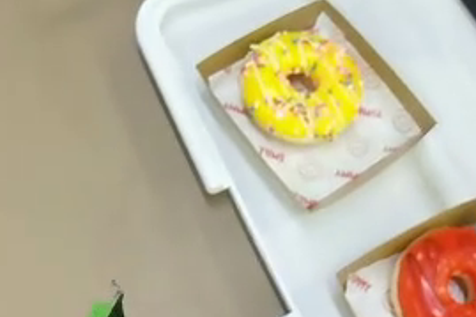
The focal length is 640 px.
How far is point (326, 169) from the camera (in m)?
0.477
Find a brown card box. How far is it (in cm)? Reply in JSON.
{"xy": [473, 213], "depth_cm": 46.0}
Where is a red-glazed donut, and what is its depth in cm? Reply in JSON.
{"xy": [464, 257], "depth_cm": 43.5}
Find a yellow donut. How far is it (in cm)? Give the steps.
Pixel: (303, 89)
Opposite edges: (243, 90), (361, 83)
Size in pixels = sqrt((361 - 243)^2 + (90 - 83)^2) = 118 px
Real size: about 9.2 cm
Distance = focal length * real size / size in pixels = 640 * 9.2 / 118 = 49.9 cm
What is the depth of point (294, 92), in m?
0.475
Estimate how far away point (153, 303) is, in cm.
42.6
